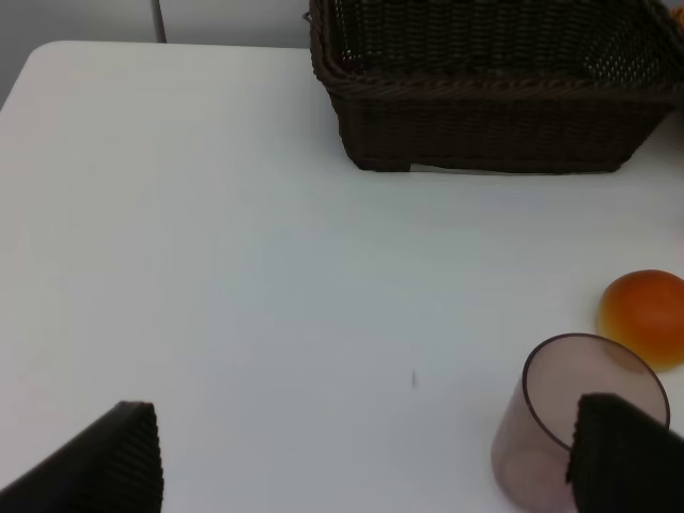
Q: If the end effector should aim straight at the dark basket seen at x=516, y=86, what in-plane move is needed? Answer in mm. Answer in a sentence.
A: Shift 121 mm to the right and 7 mm up.
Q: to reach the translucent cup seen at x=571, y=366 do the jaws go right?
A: Yep
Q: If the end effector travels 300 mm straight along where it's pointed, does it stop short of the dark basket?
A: Yep
